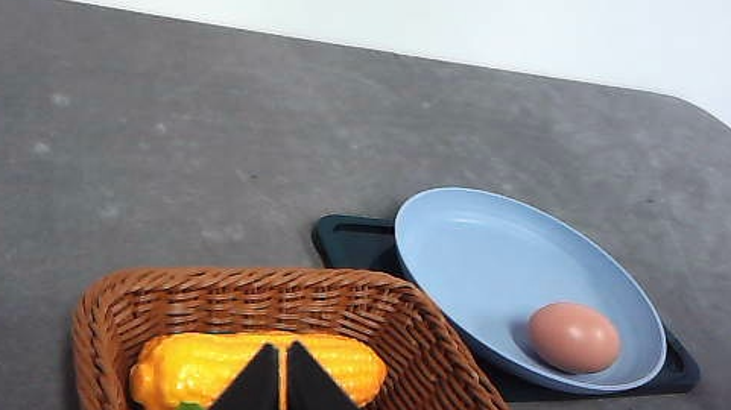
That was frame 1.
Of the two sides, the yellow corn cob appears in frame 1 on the left.
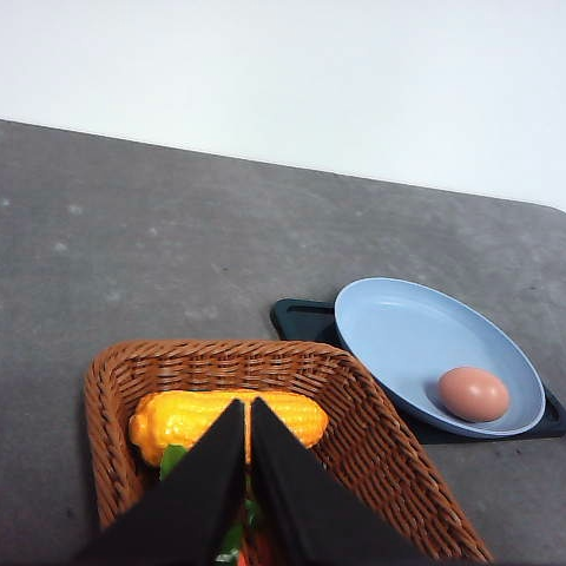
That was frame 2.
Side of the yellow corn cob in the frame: left.
